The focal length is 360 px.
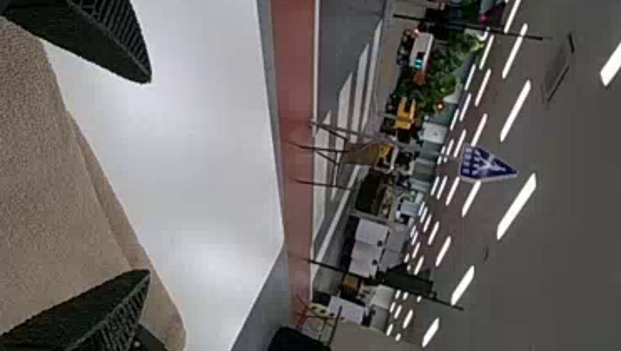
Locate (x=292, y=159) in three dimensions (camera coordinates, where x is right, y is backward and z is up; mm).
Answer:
(-181, -3644, 159)

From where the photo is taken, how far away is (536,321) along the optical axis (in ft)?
11.843

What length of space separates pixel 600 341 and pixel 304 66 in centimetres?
315.0

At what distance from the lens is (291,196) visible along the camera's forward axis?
3.891 m

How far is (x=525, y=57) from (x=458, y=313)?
4440 millimetres

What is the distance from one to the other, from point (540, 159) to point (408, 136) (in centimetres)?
419.6

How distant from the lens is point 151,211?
42.7 cm

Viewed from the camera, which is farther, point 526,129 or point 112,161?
point 526,129

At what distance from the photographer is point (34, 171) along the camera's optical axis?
0.263m

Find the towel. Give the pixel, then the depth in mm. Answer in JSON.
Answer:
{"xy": [49, 178], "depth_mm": 275}

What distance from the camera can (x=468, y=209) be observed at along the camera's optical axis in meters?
6.940

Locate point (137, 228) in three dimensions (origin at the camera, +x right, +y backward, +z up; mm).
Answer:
(-202, -413, -62)

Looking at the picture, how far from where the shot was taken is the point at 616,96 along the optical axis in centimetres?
337.6

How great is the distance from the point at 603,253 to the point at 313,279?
402.3 centimetres

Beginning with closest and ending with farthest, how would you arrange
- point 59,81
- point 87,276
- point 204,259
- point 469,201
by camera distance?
point 59,81 → point 87,276 → point 204,259 → point 469,201

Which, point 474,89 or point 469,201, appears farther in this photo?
point 474,89

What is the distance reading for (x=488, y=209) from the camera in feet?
19.442

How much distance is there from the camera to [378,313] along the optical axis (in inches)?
324.77
